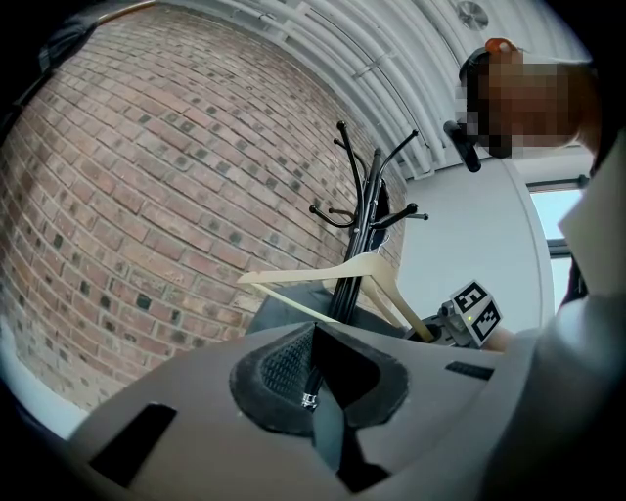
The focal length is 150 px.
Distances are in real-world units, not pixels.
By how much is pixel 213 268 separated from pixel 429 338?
55.8 cm

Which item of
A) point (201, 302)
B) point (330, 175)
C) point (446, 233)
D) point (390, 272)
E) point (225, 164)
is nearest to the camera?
point (390, 272)

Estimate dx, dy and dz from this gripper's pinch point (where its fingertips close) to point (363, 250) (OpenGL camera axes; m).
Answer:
(0.107, 0.053, -0.221)

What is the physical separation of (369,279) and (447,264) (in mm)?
1029

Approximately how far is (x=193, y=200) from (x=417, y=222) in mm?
1575

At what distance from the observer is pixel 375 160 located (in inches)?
17.57

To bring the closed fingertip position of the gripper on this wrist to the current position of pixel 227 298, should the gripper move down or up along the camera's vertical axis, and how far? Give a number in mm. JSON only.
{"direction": "down", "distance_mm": 98}

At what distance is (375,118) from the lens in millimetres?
920

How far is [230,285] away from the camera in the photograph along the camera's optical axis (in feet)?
1.357

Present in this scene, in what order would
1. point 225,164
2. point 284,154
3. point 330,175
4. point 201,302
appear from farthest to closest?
1. point 330,175
2. point 284,154
3. point 225,164
4. point 201,302

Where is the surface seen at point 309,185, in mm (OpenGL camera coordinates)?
(-18, 281, -612)

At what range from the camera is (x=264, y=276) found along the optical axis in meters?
0.264

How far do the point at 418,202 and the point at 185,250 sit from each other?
69.57 inches

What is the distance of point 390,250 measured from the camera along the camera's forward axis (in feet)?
3.424

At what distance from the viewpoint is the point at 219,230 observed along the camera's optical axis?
1.316ft

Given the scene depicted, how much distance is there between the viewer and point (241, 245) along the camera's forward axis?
44.0 centimetres

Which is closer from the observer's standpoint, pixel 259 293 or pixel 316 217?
pixel 259 293

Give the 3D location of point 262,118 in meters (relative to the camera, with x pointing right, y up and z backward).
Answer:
(-0.213, 0.549, -0.480)

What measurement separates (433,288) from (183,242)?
1.414 meters

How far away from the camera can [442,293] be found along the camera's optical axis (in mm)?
845

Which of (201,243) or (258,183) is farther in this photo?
(258,183)

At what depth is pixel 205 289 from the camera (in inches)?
14.54

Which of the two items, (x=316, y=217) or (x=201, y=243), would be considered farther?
(x=316, y=217)

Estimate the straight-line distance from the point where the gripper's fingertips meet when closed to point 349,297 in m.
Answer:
0.199

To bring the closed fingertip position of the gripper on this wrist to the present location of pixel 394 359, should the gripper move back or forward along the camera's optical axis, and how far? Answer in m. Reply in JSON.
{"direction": "back", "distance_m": 0.059}

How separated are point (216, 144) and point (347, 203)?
0.643 meters

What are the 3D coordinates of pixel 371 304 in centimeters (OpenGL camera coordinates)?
(35.8, -34.3, -85.3)
